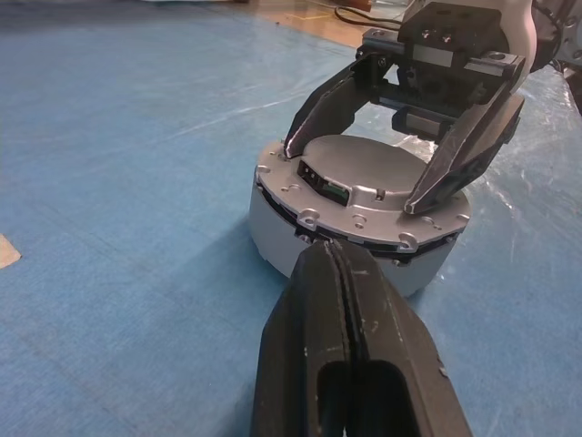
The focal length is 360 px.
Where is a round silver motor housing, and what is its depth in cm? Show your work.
Pixel: (346, 188)
Edge pixels: (252, 194), (461, 230)
Size in pixels = sqrt((461 - 252)^2 + (230 - 194)^2) = 212 px
Real size: about 8.2 cm
Distance from the camera = focal length * real size / size in pixels = 360 * 8.2 / 212 = 13.9 cm
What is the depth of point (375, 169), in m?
0.149
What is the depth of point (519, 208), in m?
0.254
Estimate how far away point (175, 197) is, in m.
0.192
